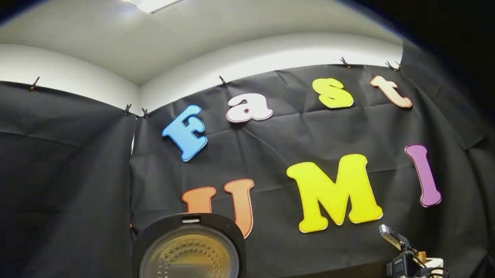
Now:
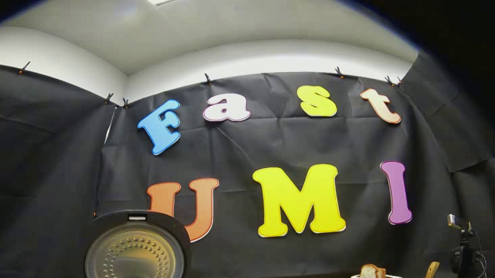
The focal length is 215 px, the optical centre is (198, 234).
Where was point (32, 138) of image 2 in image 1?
[57, 154]
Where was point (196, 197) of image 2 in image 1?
[232, 199]
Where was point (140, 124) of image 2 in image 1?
[165, 132]
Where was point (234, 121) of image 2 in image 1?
[258, 120]
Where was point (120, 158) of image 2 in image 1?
[149, 167]
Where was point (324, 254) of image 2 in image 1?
[366, 244]
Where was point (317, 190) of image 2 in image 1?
[351, 180]
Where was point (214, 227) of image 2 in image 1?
[254, 227]
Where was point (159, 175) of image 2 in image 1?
[192, 180]
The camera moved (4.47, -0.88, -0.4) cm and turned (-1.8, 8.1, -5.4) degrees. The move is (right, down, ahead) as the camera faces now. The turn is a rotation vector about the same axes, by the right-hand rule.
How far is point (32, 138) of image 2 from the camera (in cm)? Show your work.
Match in image 1: (57, 154)
Lens distortion: too large to triangulate
Depth ≈ 64.0 cm
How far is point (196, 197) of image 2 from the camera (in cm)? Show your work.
Match in image 1: (232, 199)
Lens distortion: too large to triangulate
Depth ≈ 86.5 cm
